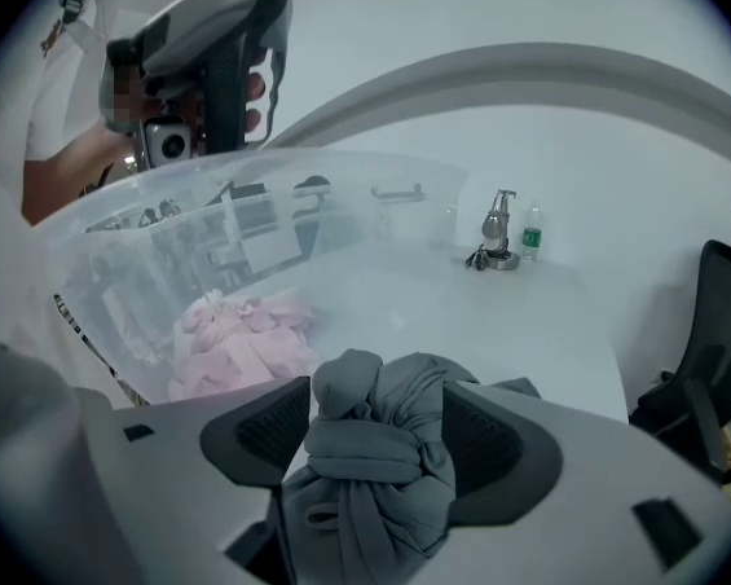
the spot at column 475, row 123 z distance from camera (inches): 21.5
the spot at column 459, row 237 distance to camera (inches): 31.8
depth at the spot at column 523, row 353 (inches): 11.4
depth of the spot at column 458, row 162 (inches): 26.2
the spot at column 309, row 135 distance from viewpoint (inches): 44.0
